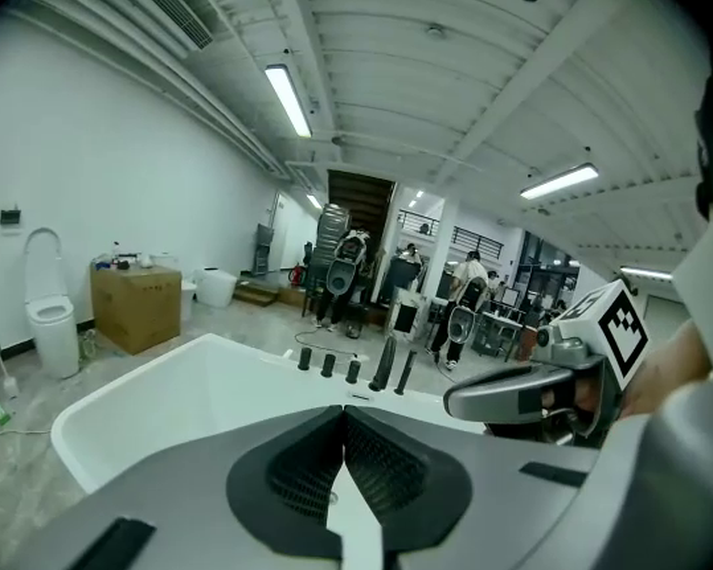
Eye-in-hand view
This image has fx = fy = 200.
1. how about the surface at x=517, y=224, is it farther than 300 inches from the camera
no
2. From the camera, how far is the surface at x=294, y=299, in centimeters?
355.6 centimeters
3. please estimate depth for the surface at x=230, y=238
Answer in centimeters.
319.8 centimeters
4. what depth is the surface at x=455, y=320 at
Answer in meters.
2.611 meters
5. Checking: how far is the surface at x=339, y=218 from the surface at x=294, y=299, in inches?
67.3 inches
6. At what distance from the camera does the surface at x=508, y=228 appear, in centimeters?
809.6 centimeters
